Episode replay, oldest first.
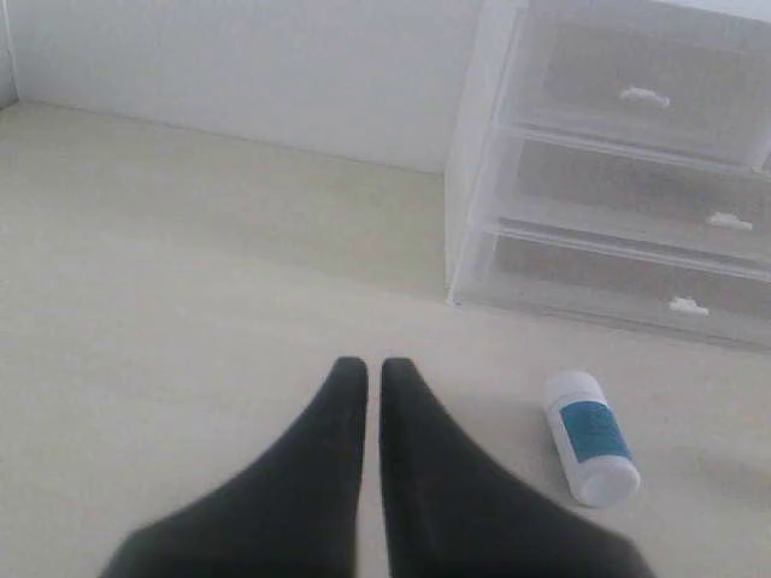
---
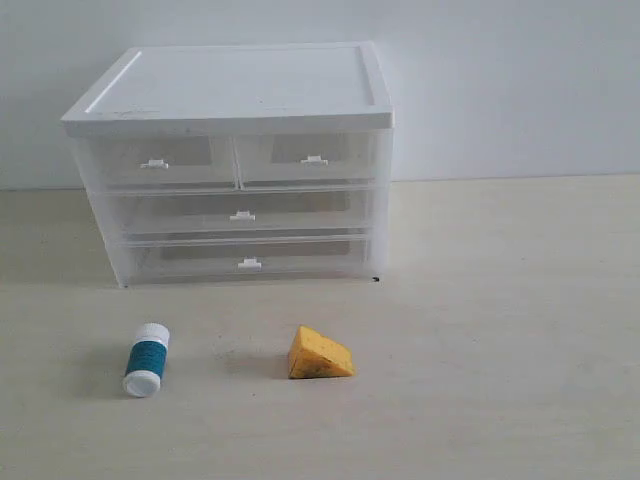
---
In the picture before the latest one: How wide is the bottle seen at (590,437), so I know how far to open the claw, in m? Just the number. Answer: 0.04
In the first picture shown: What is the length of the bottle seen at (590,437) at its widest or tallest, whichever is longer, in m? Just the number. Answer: 0.08
